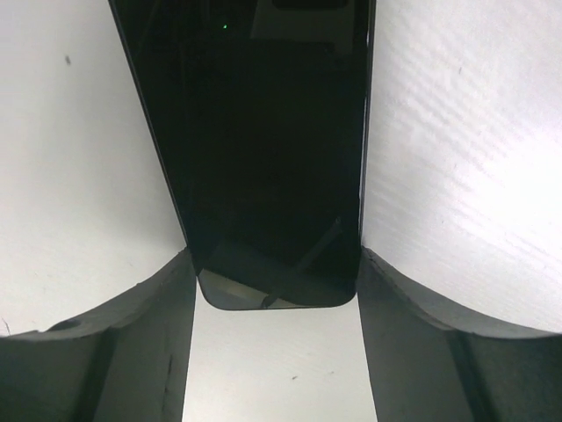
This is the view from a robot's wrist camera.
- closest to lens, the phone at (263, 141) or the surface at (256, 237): phone at (263, 141)
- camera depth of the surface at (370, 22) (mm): 94
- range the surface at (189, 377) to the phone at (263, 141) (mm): 171
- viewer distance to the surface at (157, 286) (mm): 102
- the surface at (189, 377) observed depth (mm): 216
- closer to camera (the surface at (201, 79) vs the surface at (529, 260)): surface at (201, 79)
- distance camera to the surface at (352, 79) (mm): 102
